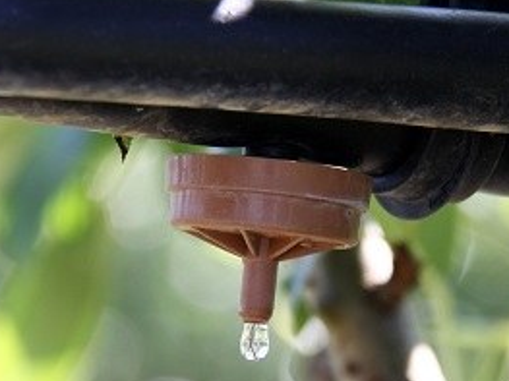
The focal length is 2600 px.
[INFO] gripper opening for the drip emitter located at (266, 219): 3.3 cm
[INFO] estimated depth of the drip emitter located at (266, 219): 45.4 cm
